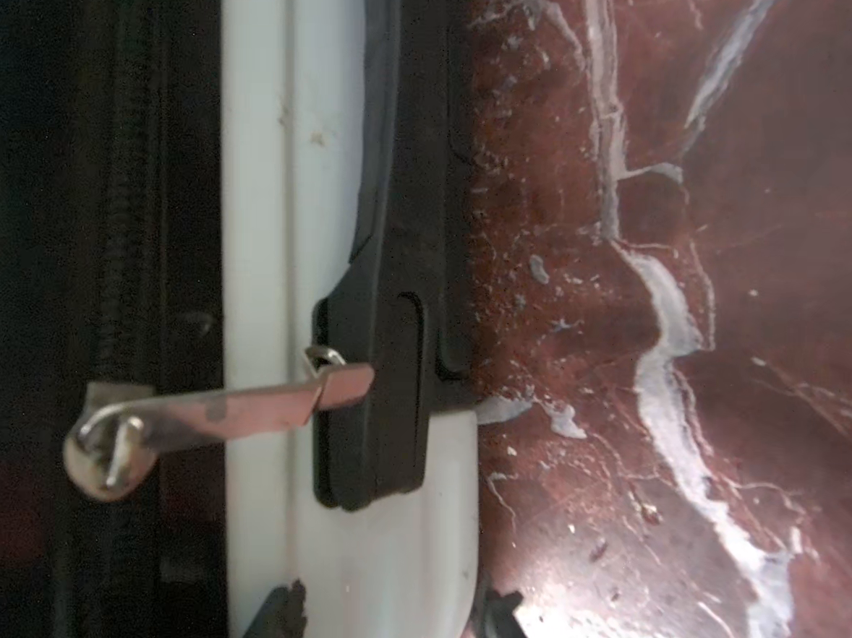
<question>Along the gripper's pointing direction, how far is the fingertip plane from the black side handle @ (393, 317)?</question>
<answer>4 cm.</answer>
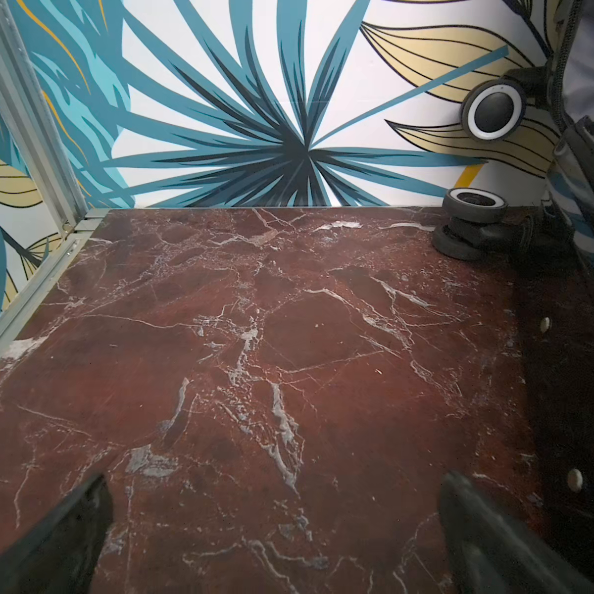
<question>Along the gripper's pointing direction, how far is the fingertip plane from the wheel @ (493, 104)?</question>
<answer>32 cm.</answer>
